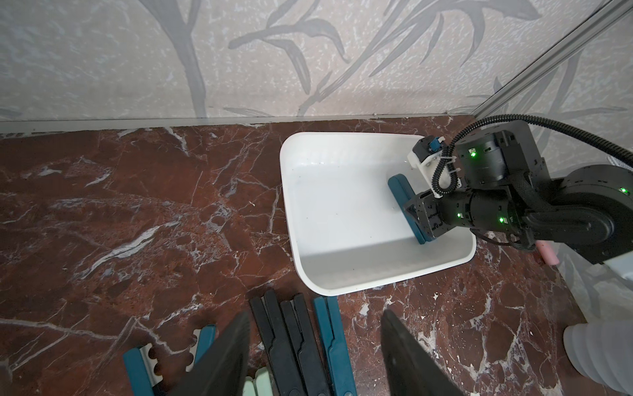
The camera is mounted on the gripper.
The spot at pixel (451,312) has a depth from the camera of 427 millimetres.
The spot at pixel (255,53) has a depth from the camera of 357 millimetres.
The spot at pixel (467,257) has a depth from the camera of 384 millimetres.
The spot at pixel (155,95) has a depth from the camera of 369 millimetres.
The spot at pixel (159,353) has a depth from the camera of 281 millimetres.
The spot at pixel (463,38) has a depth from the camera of 449 millimetres.
